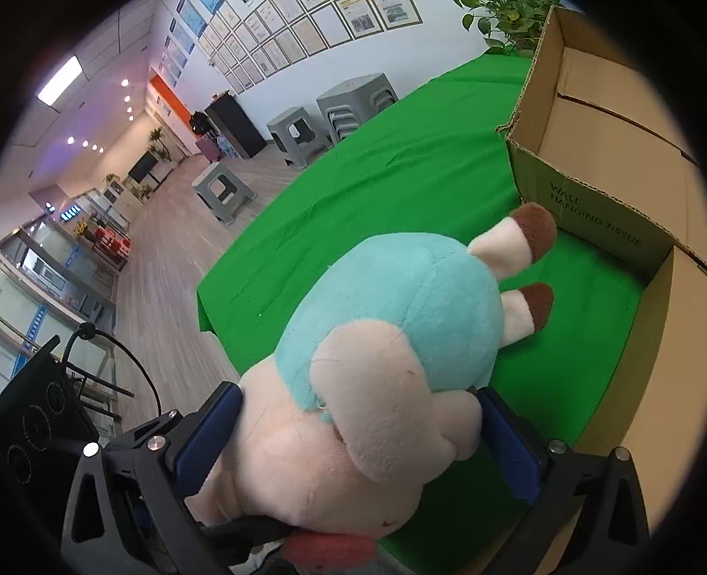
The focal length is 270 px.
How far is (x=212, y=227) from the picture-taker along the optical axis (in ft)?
6.724

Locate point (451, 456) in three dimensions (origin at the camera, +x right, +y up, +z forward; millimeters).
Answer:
(30, -48, 71)

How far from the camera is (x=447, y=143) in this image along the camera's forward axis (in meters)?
0.254

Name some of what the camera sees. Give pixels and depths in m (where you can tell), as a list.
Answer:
- green cloth (376, 176): 0.269 m
- cardboard box (587, 146)
- pig (389, 335)

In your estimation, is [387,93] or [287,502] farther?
[387,93]

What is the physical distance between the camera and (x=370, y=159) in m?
0.295

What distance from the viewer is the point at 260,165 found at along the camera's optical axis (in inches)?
92.36

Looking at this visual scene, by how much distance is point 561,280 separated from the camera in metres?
0.137

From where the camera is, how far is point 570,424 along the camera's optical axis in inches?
3.99

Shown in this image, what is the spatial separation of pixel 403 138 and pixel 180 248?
264.4 cm

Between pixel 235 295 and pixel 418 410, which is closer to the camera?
pixel 418 410

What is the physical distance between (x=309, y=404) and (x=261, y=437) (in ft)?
0.069

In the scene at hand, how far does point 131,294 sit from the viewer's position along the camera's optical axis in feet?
8.006

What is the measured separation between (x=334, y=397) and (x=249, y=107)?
3.236 metres

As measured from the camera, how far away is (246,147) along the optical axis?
257.5 centimetres

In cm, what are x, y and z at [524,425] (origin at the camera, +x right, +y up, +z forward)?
(5.6, -4.1, 7.1)

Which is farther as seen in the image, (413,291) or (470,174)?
(470,174)
